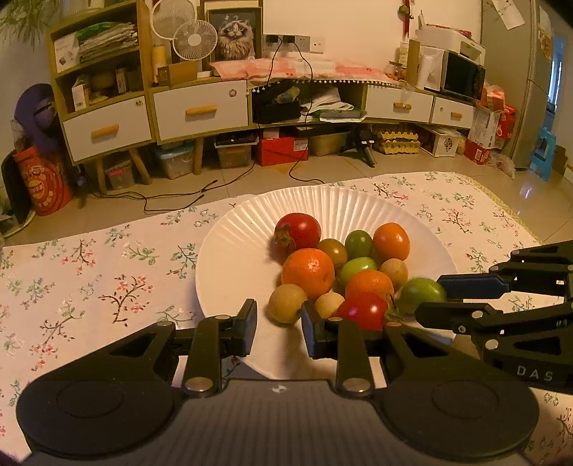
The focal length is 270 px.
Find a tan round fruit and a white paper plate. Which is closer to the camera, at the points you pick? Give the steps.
Tan round fruit: pixel (287, 303), depth ≈ 17.3 cm
White paper plate: pixel (243, 251), depth ≈ 22.3 cm
Depths: 17.3 < 22.3
Closer to the camera: tan round fruit
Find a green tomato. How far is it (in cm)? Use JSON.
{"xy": [421, 292], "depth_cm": 16.1}
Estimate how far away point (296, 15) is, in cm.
92.8
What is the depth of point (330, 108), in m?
1.045
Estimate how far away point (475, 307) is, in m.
0.118
